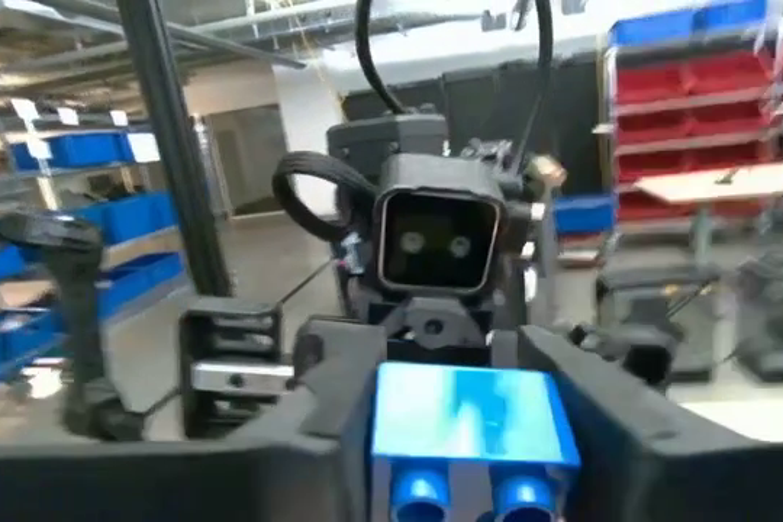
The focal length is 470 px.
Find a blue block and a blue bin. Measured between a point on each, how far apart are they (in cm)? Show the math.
Blue block: at (473, 440), depth ≈ 7.4 cm
Blue bin: at (660, 28), depth ≈ 372.0 cm
Offset in the image plane ≈ 275.9 cm
Depth offset = 372.0 - 7.4 = 364.6 cm
Straight-line distance = √(offset in the image plane² + depth offset²) = √(275.9² + 364.6²) = 457.2 cm
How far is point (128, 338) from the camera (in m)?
3.669
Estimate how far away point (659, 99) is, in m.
3.849
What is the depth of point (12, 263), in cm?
297.0
